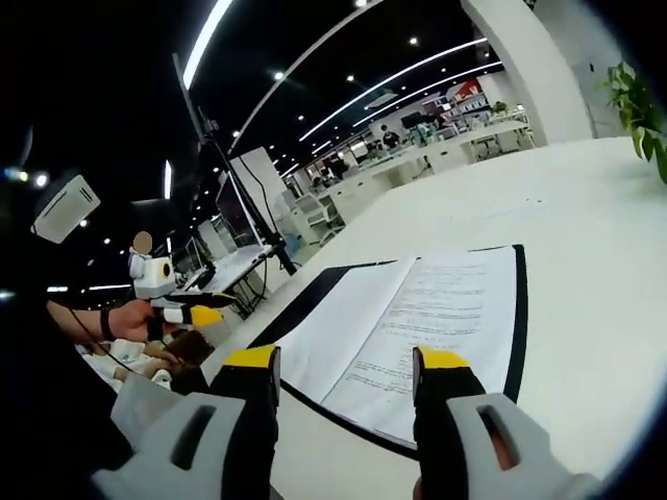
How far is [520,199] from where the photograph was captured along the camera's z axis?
0.371 m

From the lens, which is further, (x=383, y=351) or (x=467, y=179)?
(x=467, y=179)

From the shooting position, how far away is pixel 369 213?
93.3cm

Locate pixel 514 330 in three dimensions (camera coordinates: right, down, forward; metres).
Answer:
(0.180, 0.079, 0.169)

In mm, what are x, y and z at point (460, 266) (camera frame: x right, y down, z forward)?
(183, 17, 309)

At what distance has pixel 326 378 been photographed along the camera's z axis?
9.83 inches

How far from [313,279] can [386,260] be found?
220mm

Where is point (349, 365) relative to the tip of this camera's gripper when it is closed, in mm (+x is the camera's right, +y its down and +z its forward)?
(5, 77, 129)

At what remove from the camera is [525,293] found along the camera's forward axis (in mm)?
196

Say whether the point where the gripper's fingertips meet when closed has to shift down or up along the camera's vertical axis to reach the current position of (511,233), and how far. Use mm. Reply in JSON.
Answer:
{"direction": "up", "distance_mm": 100}

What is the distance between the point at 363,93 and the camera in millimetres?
4191

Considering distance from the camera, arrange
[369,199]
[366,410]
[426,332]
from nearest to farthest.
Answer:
[366,410], [426,332], [369,199]

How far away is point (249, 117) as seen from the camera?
3.032m

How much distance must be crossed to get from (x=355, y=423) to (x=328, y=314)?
0.233m

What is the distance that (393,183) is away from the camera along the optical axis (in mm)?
3000

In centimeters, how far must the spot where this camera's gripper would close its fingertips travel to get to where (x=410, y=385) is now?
11.1

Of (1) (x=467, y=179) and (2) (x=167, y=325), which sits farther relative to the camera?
(1) (x=467, y=179)

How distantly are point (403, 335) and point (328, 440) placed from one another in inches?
6.10

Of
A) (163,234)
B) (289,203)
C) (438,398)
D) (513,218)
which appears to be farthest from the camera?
(289,203)

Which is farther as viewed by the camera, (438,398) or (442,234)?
(442,234)

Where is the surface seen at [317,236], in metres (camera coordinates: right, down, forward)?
(-0.418, -0.306, 3.657)

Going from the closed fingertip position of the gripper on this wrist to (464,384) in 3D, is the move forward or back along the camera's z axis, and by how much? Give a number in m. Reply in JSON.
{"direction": "back", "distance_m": 0.061}

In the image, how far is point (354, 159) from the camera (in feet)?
17.115

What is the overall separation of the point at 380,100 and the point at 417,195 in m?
5.783

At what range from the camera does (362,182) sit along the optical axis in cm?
272.9

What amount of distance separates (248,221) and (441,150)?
84.32 inches

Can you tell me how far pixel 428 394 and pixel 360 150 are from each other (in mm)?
5988
